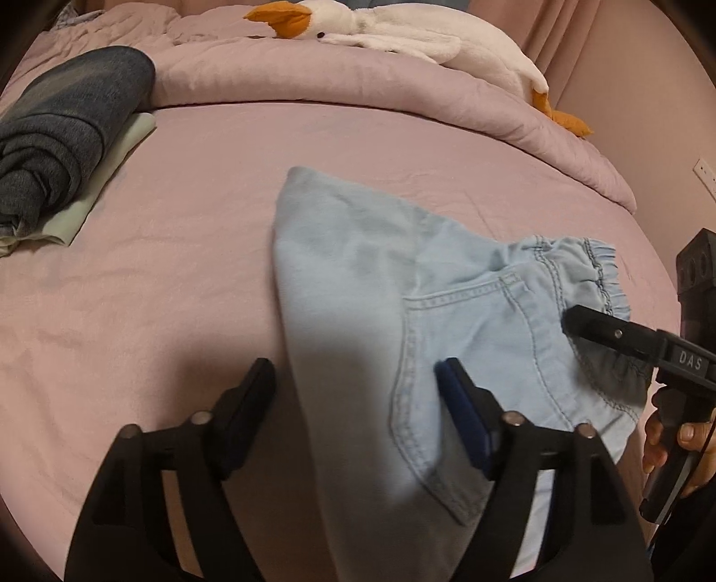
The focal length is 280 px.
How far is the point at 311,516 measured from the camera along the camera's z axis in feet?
0.25

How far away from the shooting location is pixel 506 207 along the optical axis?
0.23m

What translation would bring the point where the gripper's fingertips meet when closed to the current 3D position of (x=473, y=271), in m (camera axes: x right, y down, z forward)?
(0.060, -0.045, 0.005)

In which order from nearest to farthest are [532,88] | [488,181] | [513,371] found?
[513,371], [488,181], [532,88]

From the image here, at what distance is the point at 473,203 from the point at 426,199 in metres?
0.05

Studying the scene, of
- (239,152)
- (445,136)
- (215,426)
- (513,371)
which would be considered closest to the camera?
(215,426)

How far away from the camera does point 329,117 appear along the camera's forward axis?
256 mm

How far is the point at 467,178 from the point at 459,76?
0.795 ft

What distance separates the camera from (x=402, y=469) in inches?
3.14

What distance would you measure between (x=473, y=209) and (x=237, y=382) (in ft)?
0.70

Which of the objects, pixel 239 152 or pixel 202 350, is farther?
pixel 239 152

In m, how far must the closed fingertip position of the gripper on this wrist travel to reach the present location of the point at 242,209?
0.12

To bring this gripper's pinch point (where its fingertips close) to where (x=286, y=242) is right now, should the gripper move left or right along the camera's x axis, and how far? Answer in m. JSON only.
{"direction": "left", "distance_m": 0.032}

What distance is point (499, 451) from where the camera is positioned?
2.38 inches

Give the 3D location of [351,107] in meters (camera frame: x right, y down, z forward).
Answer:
(-0.010, -0.225, 0.284)

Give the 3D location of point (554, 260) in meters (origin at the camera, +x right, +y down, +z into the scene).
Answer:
(0.129, -0.020, 0.148)

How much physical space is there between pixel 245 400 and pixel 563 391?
0.507 ft

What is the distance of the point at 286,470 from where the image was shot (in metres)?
0.09

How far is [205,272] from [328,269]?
68 millimetres

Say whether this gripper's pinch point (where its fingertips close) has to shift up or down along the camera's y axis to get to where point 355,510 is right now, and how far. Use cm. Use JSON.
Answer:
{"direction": "down", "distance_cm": 4.3}

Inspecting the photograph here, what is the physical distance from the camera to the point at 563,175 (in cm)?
38.6

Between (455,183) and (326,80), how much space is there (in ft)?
0.64

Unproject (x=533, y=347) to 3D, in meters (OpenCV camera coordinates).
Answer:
(0.091, 0.030, 0.121)

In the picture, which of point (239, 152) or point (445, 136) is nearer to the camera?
point (239, 152)

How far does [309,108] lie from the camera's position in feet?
0.86

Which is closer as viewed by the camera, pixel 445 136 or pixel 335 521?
pixel 335 521

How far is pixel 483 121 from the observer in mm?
321
